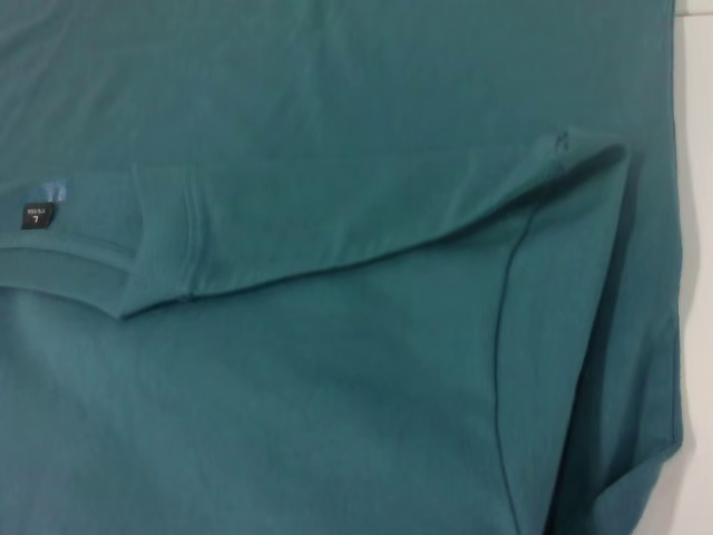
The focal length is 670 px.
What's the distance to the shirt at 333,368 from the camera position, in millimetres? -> about 249 mm
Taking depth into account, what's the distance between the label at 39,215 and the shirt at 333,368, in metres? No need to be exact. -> about 0.19 m
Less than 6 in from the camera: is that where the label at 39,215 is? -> nope
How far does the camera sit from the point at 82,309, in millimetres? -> about 308 mm
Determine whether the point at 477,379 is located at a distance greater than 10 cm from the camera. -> yep
